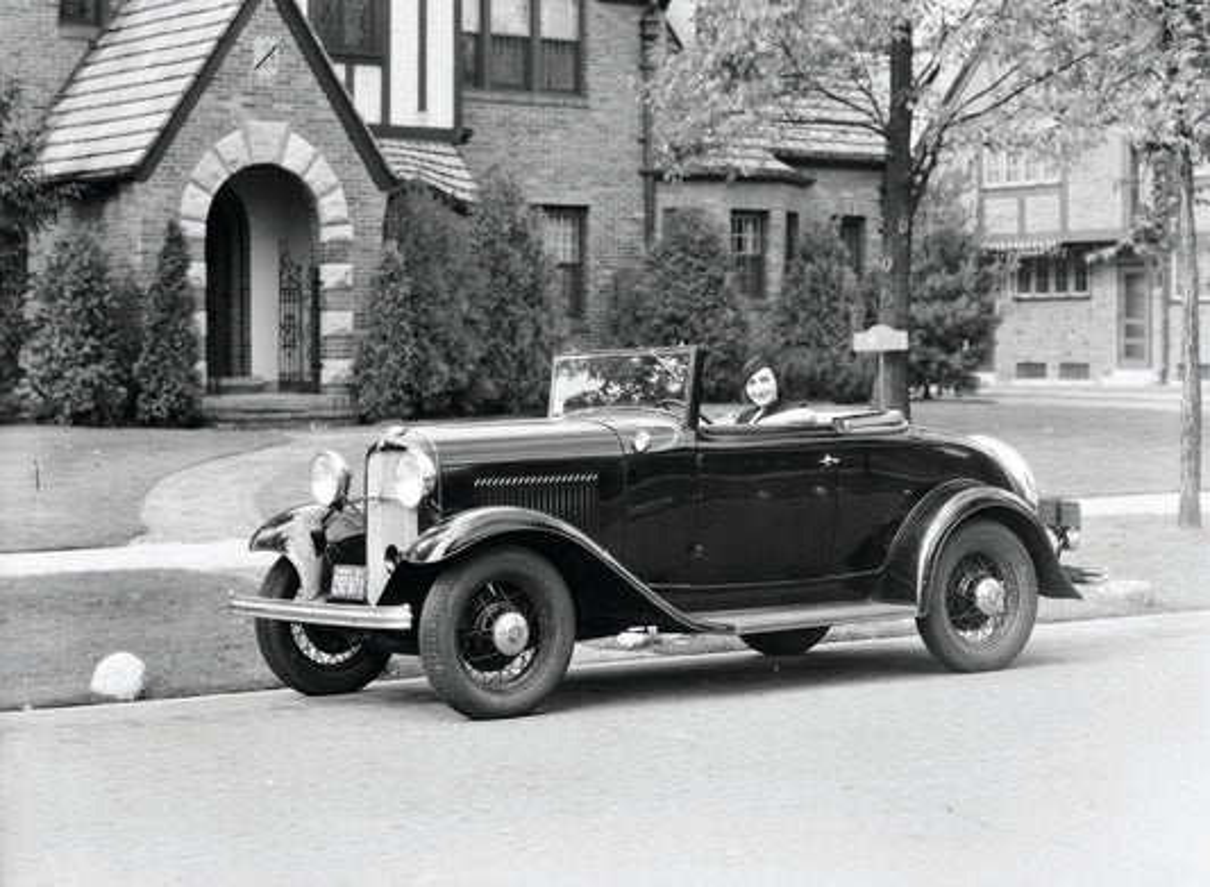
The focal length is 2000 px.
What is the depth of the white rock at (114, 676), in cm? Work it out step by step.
Opposite edges: (91, 676), (146, 676)
Real size ≈ 28.2 cm
Size in the image = 146 − 91 = 55 px
Distance = focal length × real size / size in the image = 2000 × 28.2 / 55 = 1025.5 cm
